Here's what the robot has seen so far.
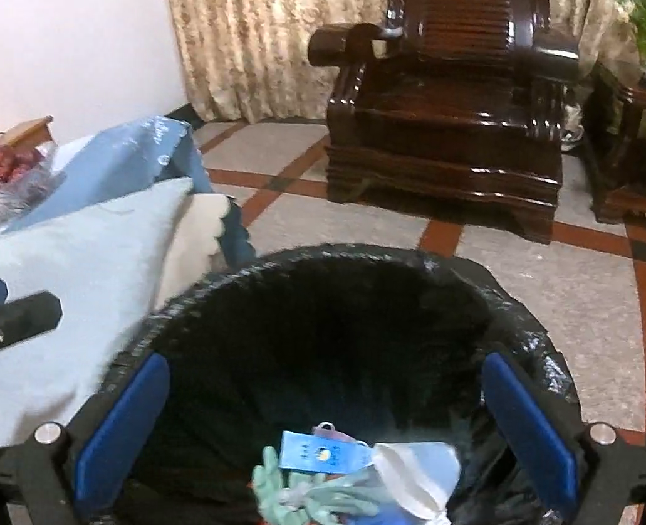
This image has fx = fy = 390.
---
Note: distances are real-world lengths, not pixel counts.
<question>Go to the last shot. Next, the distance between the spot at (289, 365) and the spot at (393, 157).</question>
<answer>0.92 m</answer>
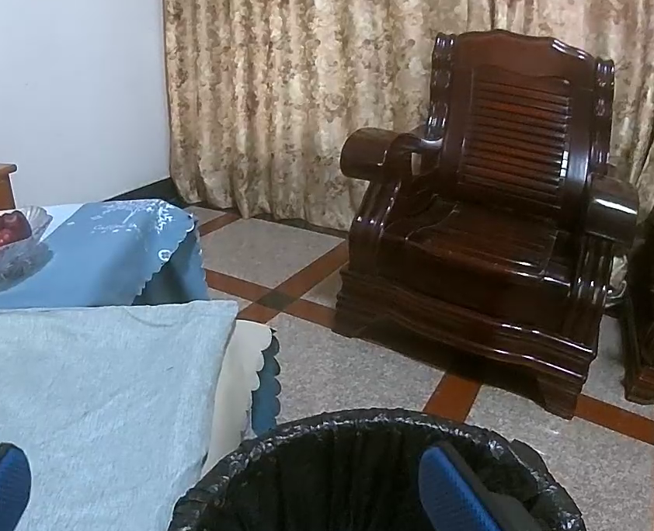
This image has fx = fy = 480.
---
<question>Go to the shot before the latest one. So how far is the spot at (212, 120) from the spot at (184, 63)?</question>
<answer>0.46 m</answer>
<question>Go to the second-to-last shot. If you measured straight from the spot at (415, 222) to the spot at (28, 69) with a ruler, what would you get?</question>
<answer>2.02 m</answer>
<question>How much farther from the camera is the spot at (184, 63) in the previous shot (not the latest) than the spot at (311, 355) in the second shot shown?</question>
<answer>0.85 m</answer>
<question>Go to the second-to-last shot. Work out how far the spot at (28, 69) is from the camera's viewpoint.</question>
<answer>1.35 m</answer>
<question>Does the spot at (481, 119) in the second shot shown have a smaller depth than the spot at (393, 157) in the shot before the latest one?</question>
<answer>no</answer>
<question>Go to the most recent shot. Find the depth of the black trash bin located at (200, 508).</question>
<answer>0.32 m</answer>
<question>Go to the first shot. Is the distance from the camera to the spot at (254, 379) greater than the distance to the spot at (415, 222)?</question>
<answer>no</answer>
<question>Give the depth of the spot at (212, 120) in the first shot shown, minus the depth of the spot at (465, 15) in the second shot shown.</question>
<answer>0.80 m</answer>
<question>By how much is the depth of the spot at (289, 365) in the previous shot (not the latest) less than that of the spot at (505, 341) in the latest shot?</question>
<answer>0.82 m</answer>
